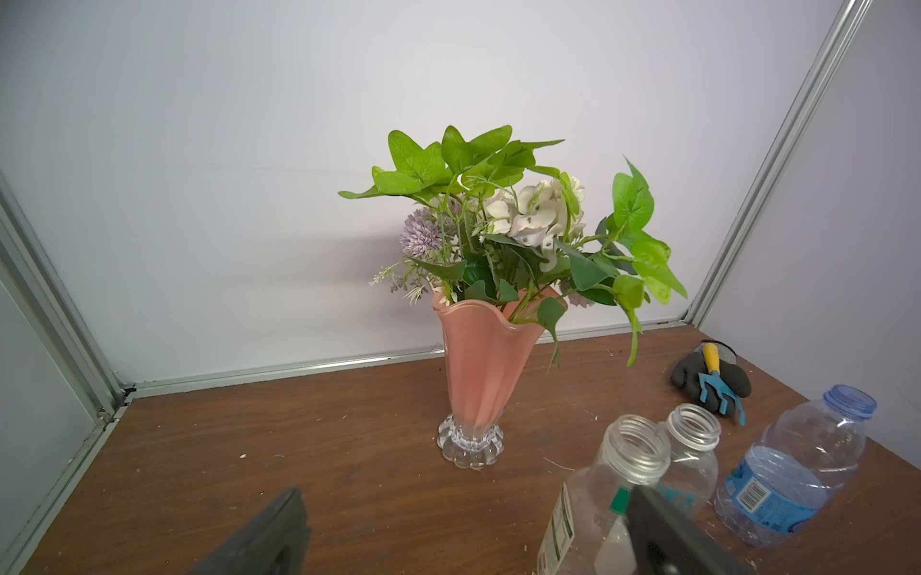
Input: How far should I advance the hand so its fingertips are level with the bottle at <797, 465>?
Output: approximately 0.154 m
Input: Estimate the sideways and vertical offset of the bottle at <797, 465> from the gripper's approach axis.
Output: right: 0.330 m; down: 0.177 m
